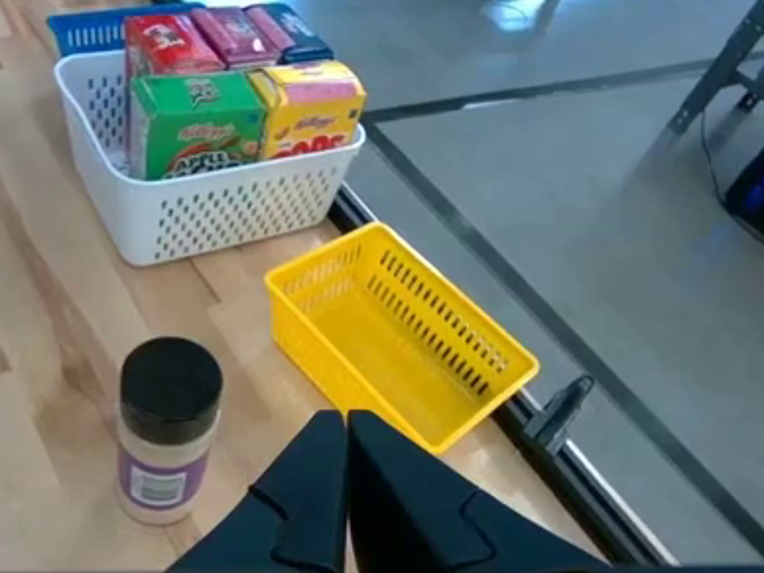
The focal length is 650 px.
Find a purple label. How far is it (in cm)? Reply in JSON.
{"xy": [158, 489], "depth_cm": 31.9}
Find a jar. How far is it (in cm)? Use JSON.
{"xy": [172, 377], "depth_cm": 28.0}
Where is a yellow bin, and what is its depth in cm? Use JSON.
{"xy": [408, 357], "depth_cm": 45.5}
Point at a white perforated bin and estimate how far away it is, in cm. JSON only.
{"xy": [186, 217], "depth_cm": 42.5}
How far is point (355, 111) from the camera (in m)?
0.434
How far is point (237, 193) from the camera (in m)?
0.432
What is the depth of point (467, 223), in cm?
196.4
